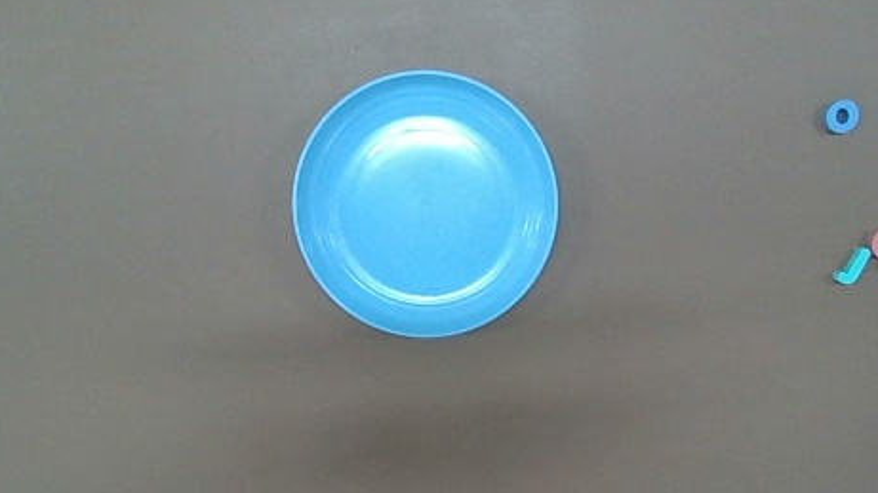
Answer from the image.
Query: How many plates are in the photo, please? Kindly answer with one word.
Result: One
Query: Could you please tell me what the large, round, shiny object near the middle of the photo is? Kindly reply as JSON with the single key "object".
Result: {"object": "plate"}
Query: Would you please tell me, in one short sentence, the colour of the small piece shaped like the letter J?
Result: The J-shaped piece is turquoise green.
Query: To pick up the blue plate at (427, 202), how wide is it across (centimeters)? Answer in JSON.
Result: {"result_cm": 19.9}
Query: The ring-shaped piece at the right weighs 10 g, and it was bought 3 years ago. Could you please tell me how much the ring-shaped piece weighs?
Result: It weighs 10 g.
